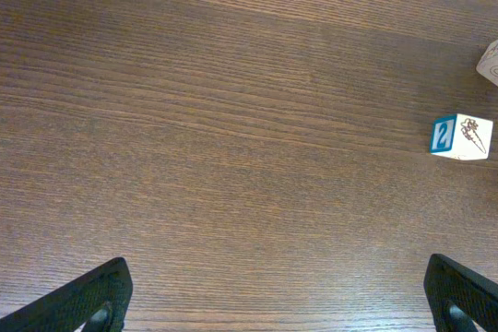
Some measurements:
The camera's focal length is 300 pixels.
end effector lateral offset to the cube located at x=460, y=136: right by 14 centimeters
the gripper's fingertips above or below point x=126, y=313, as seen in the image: above
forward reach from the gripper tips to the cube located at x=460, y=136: 14 centimeters
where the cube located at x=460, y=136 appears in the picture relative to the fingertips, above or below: above
